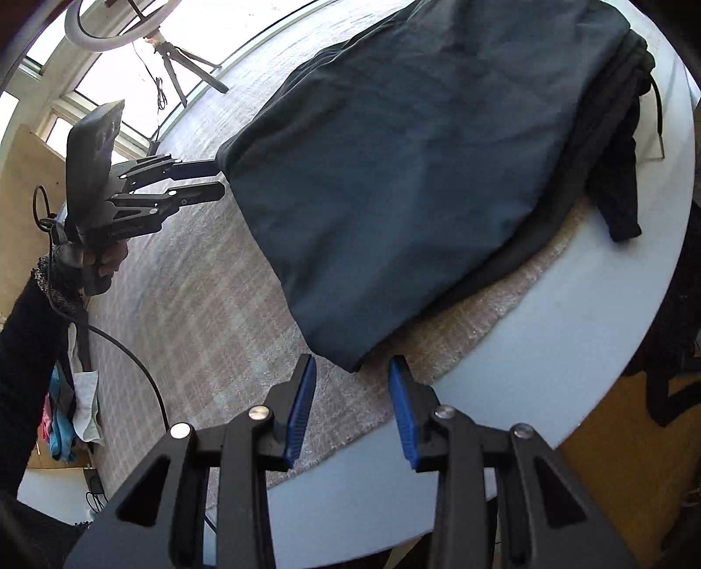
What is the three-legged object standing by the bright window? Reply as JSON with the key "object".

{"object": "tripod"}

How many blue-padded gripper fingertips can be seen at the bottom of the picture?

Two

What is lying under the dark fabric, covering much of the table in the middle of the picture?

A checked cloth or mat

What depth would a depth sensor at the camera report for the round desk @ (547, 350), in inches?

4.2 inches

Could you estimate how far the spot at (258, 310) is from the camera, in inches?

8.1 inches

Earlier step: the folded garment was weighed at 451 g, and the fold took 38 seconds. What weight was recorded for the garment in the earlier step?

451 g

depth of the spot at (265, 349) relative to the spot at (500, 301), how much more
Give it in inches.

2.7 inches

